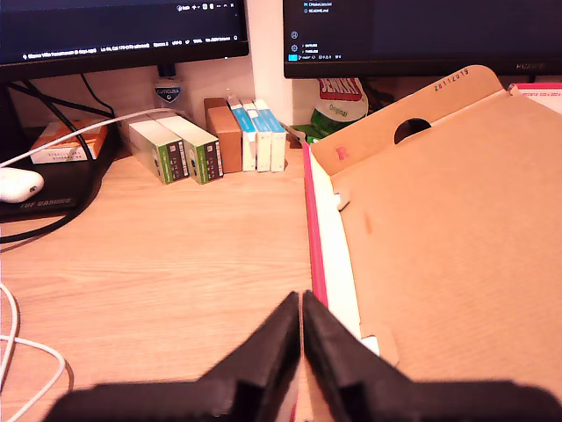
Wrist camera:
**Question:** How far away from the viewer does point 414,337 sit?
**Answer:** It's roughly 230 millimeters from the lens.

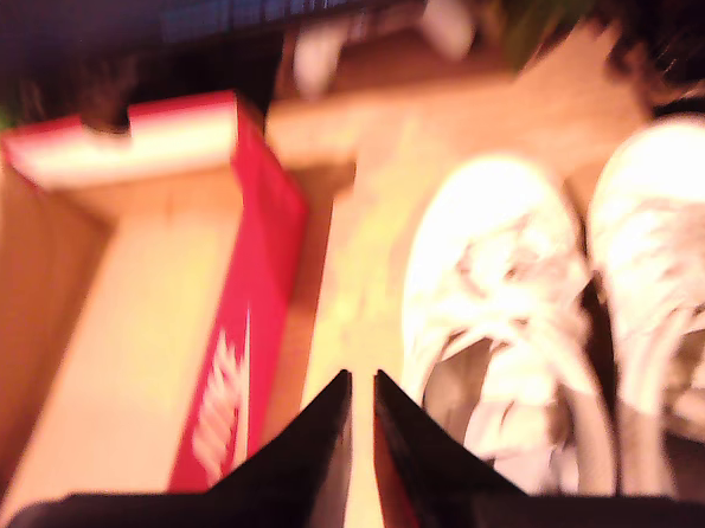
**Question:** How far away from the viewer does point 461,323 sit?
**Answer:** It's roughly 268 millimeters from the lens.

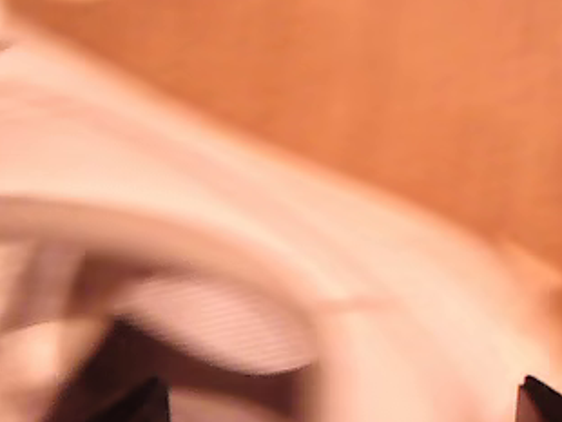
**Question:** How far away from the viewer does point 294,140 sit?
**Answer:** It's roughly 206 millimeters from the lens.

